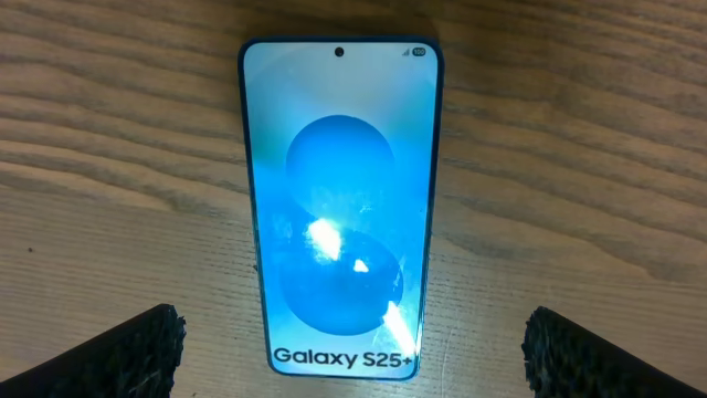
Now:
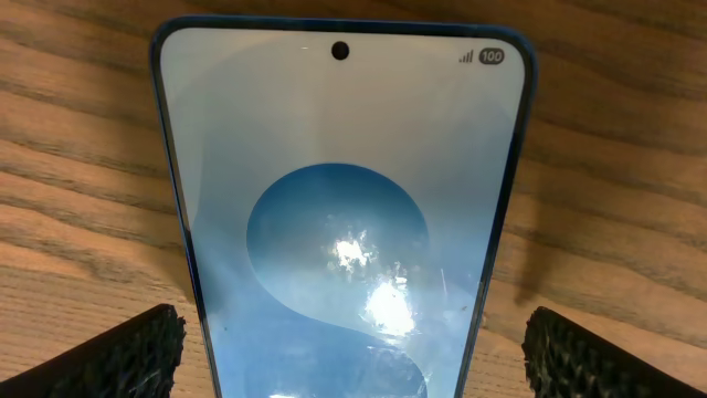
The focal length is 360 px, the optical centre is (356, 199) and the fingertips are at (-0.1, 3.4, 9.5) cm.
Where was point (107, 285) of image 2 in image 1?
[182, 215]
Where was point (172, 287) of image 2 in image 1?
[224, 214]
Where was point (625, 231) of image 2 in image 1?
[505, 154]
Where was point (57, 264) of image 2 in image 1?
[152, 201]
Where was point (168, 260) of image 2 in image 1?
[222, 193]
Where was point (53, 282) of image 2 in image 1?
[149, 215]
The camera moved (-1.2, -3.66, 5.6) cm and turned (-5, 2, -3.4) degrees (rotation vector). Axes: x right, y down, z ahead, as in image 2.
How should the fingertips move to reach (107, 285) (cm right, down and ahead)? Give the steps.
Match in image 1: (182, 215)
Lens distortion: small
Without the rotation = (182, 215) rotated by (5, -2, 3.4) degrees = (166, 173)
Parallax in y = 173 - 285 = -112 px
Pixels from centre = 173 - 199 = -26 px
Depth = (focal length * move down - pixels from centre * move ahead) / parallax = (360 * (-3.66) - (-26) * 5.6) / (-112) = (-1317.6 - (-145.6)) / (-112) = -1172 / (-112) = 10.5 cm
Right of the camera = (x - centre x) * depth / focal length = (107 - 356) * 10.5 / 360 = -7.3 cm
Down from the camera = (y - centre y) * depth / focal length = (285 - 199) * 10.5 / 360 = 2.5 cm
Offset = (right, down, depth) - fingertips = (-7.3, 2.5, 10.5) - (-0.1, 3.4, 9.5) = (-7.2, -0.9, 1.0) cm
Would the fingertips close on that exact spot? no
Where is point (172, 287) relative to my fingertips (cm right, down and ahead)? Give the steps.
Match in image 1: (224, 214)
Lens distortion: small
Without the rotation = (224, 214) rotated by (5, -2, 3.4) degrees = (210, 174)
Parallax in y = 174 - 287 = -113 px
Pixels from centre = 174 - 199 = -25 px
Depth = (focal length * move down - pixels from centre * move ahead) / parallax = (360 * (-3.66) - (-25) * 5.6) / (-113) = (-1317.6 - (-140)) / (-113) = -1177.6 / (-113) = 10.4 cm
Right of the camera = (x - centre x) * depth / focal length = (172 - 356) * 10.4 / 360 = -5.3 cm
Down from the camera = (y - centre y) * depth / focal length = (287 - 199) * 10.4 / 360 = 2.5 cm
Offset = (right, down, depth) - fingertips = (-5.3, 2.5, 10.4) - (-0.1, 3.4, 9.5) = (-5.2, -0.9, 0.9) cm
Would the fingertips close on that exact spot? no
